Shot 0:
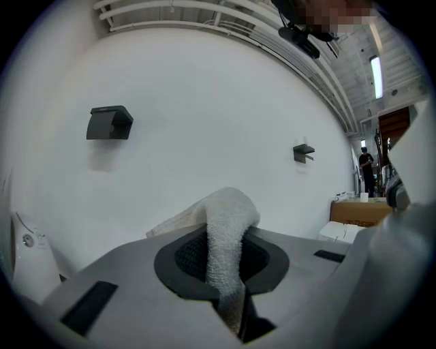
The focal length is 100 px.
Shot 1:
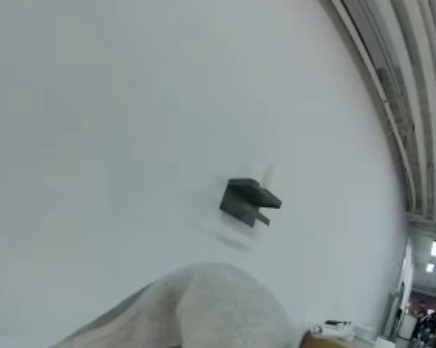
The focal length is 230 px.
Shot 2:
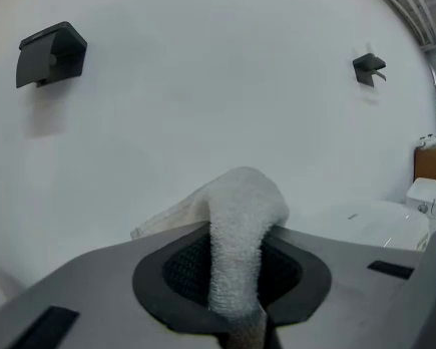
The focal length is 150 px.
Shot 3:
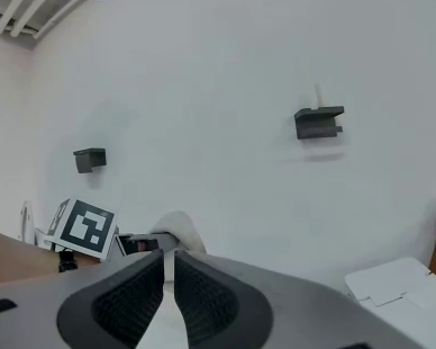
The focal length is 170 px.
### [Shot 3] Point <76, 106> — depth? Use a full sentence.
The z-distance from the camera to point <76, 106> is 0.873 metres.

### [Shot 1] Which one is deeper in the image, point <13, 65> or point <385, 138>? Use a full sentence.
Looking at point <385, 138> and point <13, 65>, the one further back is point <385, 138>.

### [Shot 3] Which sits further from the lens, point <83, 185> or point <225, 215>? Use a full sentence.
Measured from the camera, the farther of point <225, 215> and point <83, 185> is point <83, 185>.

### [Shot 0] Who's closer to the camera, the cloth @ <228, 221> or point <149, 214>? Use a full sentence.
When the cloth @ <228, 221> and point <149, 214> are compared by distance to the camera, the closer is the cloth @ <228, 221>.

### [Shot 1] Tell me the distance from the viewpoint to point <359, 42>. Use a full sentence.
By my estimate, point <359, 42> is 1.557 metres from the camera.

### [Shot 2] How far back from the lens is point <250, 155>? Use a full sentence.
The photo places point <250, 155> at a depth of 0.398 metres.

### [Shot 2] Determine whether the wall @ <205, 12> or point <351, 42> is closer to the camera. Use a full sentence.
In the depth comparison of the wall @ <205, 12> and point <351, 42>, the closer one is the wall @ <205, 12>.

